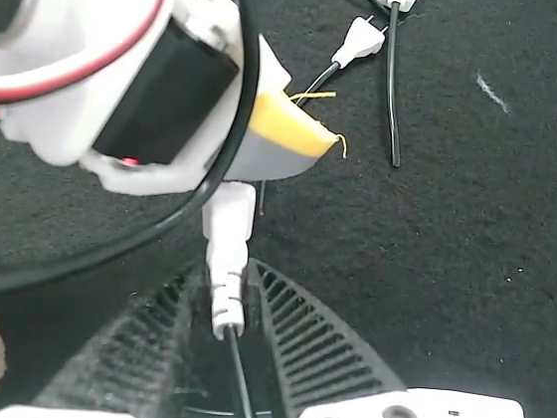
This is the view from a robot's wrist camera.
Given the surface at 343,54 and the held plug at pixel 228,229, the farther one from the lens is the surface at 343,54.
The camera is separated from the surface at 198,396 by 18.9 centimeters.
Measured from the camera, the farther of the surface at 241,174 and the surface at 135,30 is the surface at 241,174.
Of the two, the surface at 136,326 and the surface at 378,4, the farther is the surface at 378,4.
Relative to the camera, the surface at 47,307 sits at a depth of 19.1 centimeters.
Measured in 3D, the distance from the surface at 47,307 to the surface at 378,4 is 27.9 centimeters.
